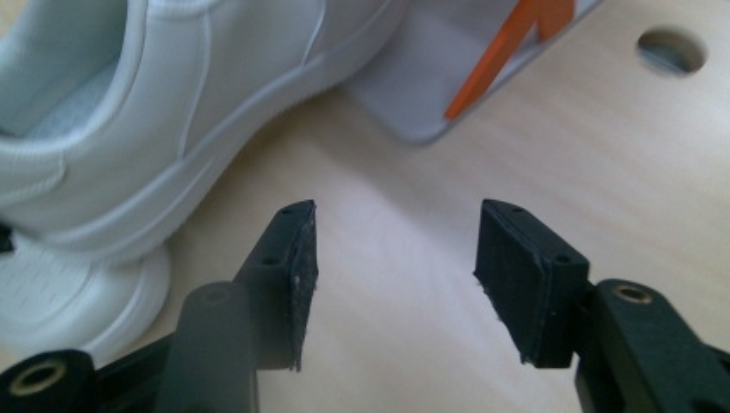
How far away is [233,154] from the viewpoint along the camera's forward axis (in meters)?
0.199

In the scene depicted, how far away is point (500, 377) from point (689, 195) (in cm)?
17.7

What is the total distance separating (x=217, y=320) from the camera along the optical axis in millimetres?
62

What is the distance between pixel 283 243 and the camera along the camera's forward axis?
0.082 meters

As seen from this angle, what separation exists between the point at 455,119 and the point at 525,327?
8.31 inches

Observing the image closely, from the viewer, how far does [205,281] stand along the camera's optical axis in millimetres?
244

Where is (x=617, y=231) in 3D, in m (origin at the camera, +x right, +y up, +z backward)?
(0.164, -0.015, -0.240)

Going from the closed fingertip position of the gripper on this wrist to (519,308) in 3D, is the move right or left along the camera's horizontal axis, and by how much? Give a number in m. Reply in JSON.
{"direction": "right", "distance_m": 0.026}

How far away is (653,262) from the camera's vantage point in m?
0.231

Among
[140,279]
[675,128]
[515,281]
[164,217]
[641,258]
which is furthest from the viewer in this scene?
[675,128]

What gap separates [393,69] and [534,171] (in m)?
0.131

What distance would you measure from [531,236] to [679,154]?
25.5cm

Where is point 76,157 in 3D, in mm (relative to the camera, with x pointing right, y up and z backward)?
(-107, 19, -138)

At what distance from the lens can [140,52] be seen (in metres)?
0.134

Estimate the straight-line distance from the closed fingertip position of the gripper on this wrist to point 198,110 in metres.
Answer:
0.108

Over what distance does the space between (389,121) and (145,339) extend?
21.7 cm

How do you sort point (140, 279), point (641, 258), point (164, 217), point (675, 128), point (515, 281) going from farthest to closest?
point (675, 128) → point (641, 258) → point (140, 279) → point (164, 217) → point (515, 281)

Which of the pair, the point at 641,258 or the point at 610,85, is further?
the point at 610,85

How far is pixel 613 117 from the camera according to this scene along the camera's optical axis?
270 mm

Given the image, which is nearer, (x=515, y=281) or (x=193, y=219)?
(x=515, y=281)

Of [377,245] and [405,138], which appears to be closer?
[377,245]

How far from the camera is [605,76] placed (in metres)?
0.283

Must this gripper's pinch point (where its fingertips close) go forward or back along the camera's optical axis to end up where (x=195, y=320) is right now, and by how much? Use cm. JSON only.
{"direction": "back", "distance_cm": 5.0}

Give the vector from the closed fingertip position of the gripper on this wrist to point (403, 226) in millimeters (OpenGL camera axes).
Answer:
(18, -4, -138)

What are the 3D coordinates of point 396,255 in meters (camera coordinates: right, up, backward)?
(0.022, -0.031, -0.243)

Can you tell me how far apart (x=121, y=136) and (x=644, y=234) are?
294mm

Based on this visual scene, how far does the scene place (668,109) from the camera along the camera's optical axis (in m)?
0.269
